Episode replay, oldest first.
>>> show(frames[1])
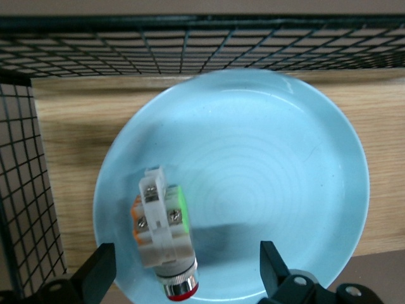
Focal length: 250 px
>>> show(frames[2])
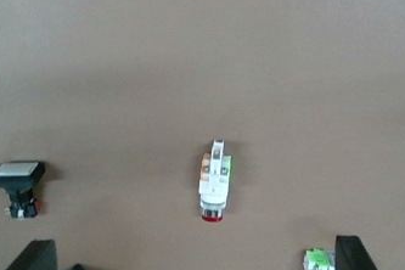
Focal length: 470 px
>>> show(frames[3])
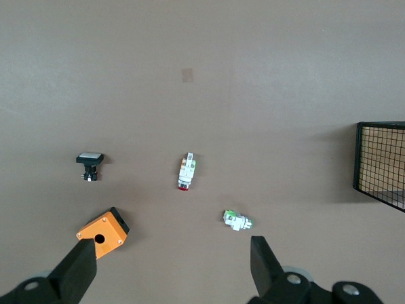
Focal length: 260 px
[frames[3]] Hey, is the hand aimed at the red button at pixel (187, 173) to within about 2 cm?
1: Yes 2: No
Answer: 2
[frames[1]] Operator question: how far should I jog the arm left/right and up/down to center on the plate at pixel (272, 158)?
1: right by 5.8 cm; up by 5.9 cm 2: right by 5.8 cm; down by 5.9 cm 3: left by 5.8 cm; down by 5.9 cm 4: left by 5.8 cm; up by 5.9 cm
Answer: 1
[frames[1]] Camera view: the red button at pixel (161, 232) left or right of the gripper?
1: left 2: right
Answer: 1
